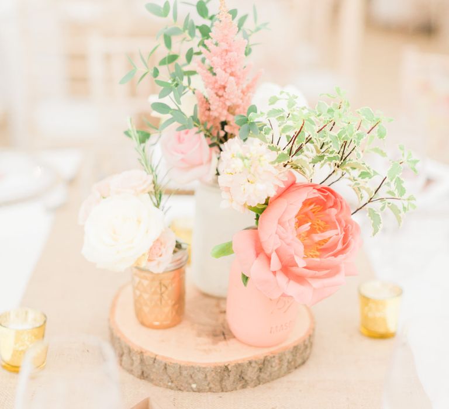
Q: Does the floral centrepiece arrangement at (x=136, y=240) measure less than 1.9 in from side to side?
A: No.
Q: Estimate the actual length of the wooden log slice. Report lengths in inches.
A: Roughly 9.4 in.
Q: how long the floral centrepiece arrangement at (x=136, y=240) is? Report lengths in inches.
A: Roughly 9.2 in.
